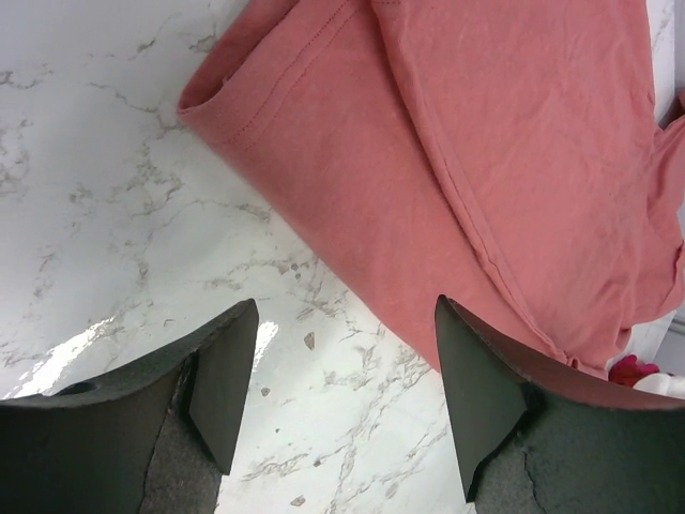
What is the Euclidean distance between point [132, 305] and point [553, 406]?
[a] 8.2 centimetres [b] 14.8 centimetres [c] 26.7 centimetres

b

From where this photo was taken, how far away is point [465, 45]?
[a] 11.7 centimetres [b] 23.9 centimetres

b

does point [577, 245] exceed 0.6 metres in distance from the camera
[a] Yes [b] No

b

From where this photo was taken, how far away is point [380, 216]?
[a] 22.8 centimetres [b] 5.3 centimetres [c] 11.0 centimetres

a

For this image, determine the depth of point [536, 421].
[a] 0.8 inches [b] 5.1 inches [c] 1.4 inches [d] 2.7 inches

d

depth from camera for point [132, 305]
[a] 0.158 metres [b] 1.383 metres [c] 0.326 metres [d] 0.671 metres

a

